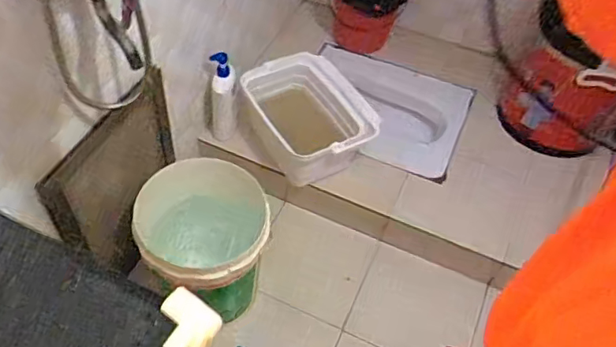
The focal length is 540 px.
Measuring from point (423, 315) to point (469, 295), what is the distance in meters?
0.134

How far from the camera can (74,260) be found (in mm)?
528

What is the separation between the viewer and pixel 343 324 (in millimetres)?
1413

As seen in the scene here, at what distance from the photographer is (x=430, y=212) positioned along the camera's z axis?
142.5 centimetres

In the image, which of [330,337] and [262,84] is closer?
[330,337]

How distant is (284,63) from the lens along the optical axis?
1.575m

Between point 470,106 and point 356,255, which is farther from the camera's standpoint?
point 470,106

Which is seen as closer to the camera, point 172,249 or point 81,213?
point 81,213

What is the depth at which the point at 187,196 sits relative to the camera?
4.123 ft

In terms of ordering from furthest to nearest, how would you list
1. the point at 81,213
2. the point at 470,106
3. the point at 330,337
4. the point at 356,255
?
1. the point at 470,106
2. the point at 356,255
3. the point at 330,337
4. the point at 81,213

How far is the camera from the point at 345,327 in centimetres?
140.9

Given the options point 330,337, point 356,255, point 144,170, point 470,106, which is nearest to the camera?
point 144,170

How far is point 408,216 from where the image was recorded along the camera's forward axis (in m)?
1.467

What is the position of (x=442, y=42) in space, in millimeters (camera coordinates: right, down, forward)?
(440, -433, 1850)

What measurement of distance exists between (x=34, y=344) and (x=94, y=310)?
61mm

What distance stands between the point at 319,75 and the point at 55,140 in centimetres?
83.6

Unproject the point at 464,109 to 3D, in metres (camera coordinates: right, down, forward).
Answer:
(0.466, -0.194, 1.689)

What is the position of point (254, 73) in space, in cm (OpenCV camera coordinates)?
(-15.9, -29.0, 155.5)

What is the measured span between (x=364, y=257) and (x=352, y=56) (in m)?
0.712

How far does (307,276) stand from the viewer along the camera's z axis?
4.862ft

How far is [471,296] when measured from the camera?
145.6 centimetres

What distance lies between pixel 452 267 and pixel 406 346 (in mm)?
257

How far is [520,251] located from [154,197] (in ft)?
2.943
